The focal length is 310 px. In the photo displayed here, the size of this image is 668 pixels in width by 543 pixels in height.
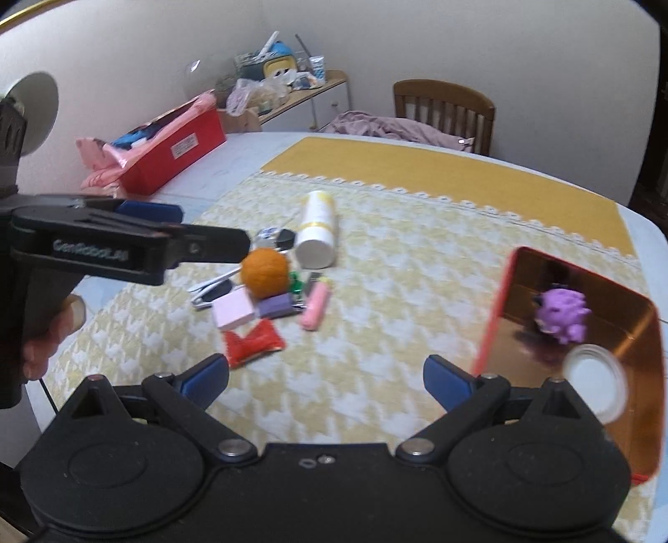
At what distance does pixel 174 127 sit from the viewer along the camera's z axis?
1.832 ft

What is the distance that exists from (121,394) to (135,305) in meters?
0.34

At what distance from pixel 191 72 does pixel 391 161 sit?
0.74m

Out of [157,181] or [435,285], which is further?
[157,181]

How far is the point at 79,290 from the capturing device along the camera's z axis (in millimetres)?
410

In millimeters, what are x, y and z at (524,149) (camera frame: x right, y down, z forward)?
(757, -521, 937)

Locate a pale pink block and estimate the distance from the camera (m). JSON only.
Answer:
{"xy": [232, 313], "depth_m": 0.310}

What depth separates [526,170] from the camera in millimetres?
449

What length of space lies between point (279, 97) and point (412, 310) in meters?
0.82

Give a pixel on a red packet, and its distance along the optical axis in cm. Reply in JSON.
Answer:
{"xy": [253, 343], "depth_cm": 27.8}

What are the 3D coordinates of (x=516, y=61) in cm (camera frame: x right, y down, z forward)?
(65.5, -77.5, 71.3)

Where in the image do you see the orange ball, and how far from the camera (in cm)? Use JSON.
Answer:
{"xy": [265, 274], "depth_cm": 30.0}

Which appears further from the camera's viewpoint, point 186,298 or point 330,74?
point 330,74

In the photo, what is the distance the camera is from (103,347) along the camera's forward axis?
1.034 ft

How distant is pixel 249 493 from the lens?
4.4 cm

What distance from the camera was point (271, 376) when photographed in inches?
10.55

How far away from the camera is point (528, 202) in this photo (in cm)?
38.7

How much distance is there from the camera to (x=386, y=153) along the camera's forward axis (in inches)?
21.03

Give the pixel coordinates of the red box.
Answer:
(493, 318)

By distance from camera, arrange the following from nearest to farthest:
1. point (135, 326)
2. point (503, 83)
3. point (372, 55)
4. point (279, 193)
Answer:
point (135, 326) < point (279, 193) < point (503, 83) < point (372, 55)

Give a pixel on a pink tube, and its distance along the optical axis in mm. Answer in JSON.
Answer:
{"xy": [316, 307], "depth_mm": 298}

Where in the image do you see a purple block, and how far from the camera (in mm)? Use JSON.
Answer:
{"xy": [274, 307], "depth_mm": 305}

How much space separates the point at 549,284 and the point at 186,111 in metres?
0.81
